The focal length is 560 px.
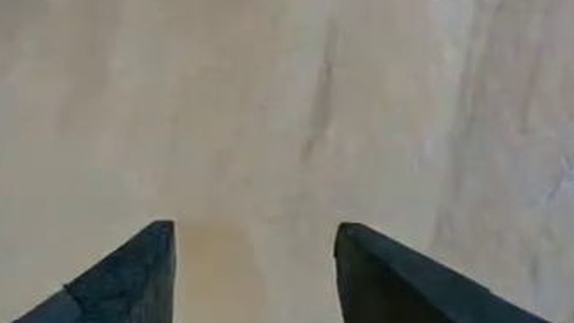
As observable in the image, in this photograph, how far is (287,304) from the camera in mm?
187

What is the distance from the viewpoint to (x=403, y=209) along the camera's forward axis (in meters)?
0.191

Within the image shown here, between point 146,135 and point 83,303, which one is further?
point 146,135

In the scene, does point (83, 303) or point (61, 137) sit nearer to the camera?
point (83, 303)

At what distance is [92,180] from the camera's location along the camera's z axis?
181 mm

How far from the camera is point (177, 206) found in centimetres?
18.4

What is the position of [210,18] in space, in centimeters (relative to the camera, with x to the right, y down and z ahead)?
(-2.6, -4.8, 18.5)

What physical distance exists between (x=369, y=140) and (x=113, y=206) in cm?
8.7

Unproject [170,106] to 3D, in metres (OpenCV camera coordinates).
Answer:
(-0.039, -0.019, 0.184)

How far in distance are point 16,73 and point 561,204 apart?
0.606 ft

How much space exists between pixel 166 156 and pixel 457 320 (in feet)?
0.426

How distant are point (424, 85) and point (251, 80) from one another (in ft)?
0.184

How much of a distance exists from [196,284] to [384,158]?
7.4cm

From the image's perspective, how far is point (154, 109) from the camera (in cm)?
18.3

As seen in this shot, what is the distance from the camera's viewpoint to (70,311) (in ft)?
0.218

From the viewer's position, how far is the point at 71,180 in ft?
0.592

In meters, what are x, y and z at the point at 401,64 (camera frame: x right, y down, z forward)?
(0.036, -0.032, 0.192)

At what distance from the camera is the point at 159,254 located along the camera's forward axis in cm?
8.7

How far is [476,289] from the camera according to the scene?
0.262ft
